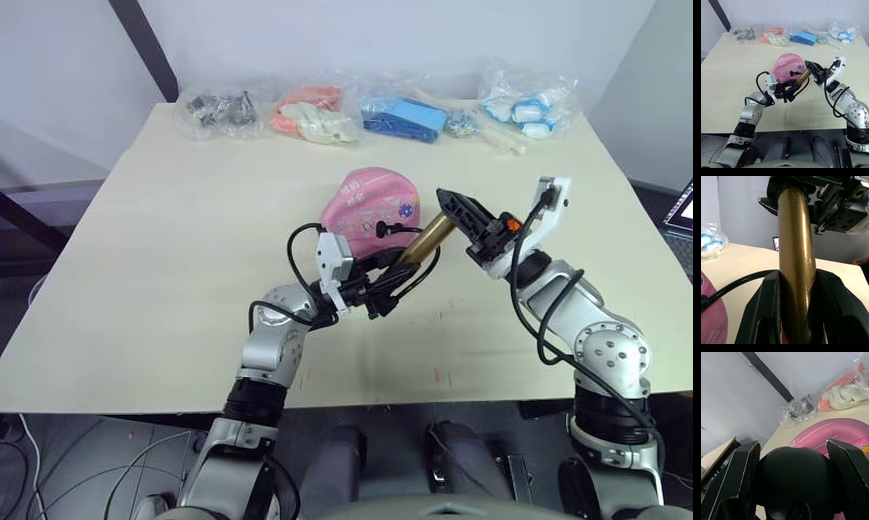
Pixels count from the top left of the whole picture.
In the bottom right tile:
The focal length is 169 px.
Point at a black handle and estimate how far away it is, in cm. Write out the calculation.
Location: (794, 483)
Endpoints: (757, 492), (843, 492)
Apparent size = 843 - 757 = 86 px
True size ~ 3.7 cm
Depth = focal length * true size / apparent size = 169 * 3.7 / 86 = 7.3 cm
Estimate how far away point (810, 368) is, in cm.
81.8
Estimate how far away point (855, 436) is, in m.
0.197
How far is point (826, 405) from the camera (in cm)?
56.8
